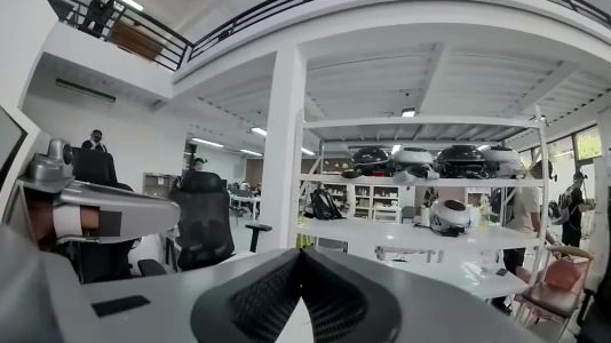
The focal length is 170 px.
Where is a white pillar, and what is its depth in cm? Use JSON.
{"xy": [283, 154], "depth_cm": 132.1}
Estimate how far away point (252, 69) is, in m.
1.78
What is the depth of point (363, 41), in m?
1.28
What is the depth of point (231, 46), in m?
1.72
